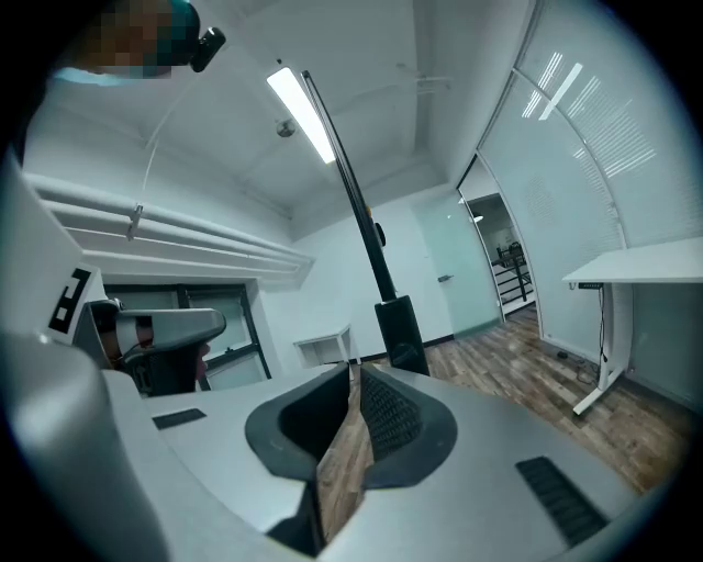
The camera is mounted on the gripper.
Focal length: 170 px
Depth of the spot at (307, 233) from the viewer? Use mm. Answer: The camera is 3111mm from the spot at (307, 233).
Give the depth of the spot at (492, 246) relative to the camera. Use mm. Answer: I'd estimate 2253mm.
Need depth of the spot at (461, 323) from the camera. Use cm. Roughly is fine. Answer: Roughly 232cm.
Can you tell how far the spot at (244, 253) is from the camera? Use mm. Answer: Somewhere near 1791mm.
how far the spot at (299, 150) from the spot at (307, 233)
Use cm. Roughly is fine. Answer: Close to 148cm.
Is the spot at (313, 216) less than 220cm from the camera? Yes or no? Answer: no
